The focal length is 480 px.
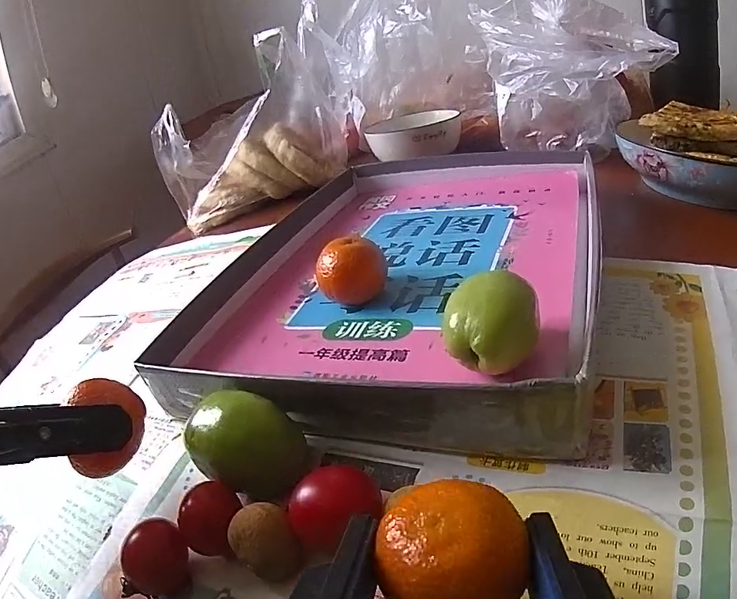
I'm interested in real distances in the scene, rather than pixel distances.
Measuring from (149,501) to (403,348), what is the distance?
0.148m

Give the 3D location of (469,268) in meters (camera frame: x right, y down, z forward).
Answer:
(0.060, -0.020, 0.281)

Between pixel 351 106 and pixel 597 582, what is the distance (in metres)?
0.642

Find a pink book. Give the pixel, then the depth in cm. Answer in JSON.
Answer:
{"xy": [536, 212], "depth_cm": 33.8}

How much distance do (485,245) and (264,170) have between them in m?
0.340

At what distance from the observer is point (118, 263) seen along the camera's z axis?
3.478ft

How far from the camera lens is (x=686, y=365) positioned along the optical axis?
0.183m

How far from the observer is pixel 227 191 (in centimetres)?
56.4

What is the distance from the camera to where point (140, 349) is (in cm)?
34.4

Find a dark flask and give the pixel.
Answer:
(681, 23)

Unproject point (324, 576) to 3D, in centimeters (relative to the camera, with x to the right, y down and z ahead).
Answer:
(-1.1, 5.6, 8.5)

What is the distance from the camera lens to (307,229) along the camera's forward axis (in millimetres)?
396

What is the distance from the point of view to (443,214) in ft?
1.229

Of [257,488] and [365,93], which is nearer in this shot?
[257,488]

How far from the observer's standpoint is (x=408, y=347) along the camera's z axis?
9.03 inches

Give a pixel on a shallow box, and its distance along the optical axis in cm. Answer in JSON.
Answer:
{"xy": [382, 417], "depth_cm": 17.7}

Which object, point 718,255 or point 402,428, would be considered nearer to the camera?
point 402,428

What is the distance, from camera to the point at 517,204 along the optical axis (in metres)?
0.359

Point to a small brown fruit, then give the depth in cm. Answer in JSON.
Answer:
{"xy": [263, 538], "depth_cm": 14.3}

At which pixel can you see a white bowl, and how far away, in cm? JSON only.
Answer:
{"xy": [413, 135], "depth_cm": 49.9}

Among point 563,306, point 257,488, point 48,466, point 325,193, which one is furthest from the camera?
point 325,193

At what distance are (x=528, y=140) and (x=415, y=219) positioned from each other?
0.193 meters

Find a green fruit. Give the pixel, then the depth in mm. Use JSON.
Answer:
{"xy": [245, 444], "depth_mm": 167}
